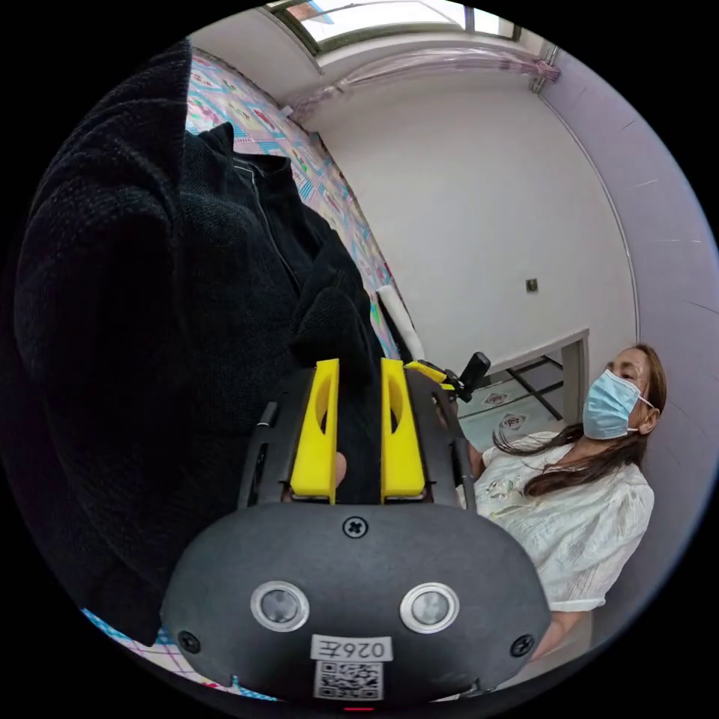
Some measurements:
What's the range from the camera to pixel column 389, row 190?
111 centimetres

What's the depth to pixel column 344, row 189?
116 centimetres

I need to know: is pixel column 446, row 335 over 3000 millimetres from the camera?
no

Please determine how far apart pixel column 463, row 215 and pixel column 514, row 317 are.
77 centimetres

